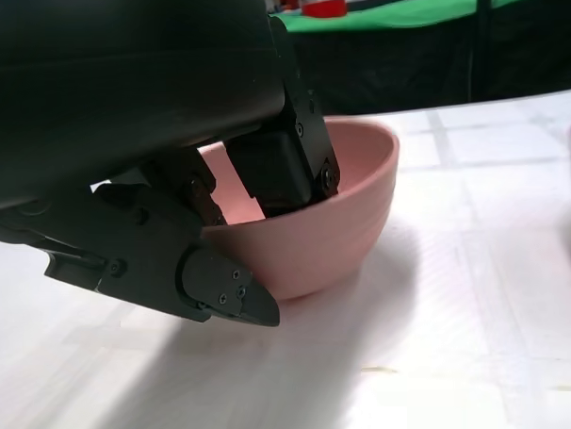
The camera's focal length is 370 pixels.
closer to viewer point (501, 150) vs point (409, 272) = point (409, 272)
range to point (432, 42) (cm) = 70.0
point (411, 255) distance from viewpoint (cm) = 19.7
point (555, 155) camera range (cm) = 27.1
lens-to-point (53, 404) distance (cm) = 15.4
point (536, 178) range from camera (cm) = 24.5
